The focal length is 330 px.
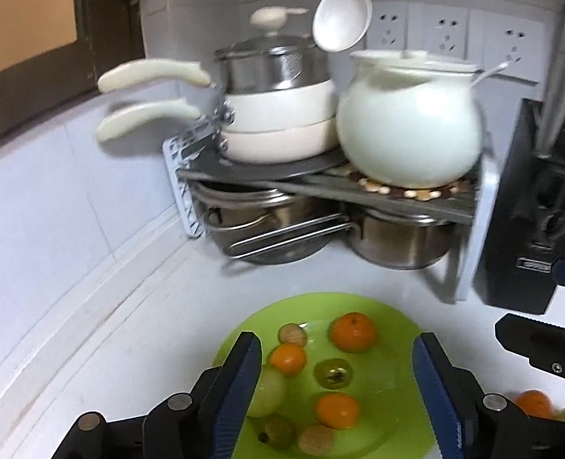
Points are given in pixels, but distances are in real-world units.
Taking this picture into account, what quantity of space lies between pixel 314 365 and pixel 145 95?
0.391m

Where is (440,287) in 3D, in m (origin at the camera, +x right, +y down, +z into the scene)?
(0.191, 0.070, 0.364)

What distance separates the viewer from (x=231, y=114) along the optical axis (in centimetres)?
36.8

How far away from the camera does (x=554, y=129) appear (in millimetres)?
189

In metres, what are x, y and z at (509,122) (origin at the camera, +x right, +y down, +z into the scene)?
(0.310, -0.160, 0.368)

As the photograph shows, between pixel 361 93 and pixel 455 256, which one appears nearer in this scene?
pixel 361 93

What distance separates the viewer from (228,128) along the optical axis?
14.96 inches

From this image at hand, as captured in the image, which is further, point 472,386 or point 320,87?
point 320,87

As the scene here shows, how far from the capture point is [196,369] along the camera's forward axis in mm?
316

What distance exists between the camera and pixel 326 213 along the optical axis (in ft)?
1.348

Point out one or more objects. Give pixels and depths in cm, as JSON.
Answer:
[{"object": "two-tier rack", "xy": [330, 183], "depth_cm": 34.3}, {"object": "black knife block", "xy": [539, 213], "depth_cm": 24.3}, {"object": "lime green plate", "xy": [384, 320], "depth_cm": 31.7}, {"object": "white round pot", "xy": [411, 127], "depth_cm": 25.7}, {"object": "white ladle", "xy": [344, 9], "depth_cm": 31.5}]

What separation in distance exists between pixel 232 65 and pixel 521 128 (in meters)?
0.322

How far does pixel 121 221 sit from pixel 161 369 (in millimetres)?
204

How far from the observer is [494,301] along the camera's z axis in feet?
1.048

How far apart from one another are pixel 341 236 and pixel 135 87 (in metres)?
0.363

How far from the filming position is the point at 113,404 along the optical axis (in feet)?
0.931

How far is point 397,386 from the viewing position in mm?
262

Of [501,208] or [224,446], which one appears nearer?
[224,446]
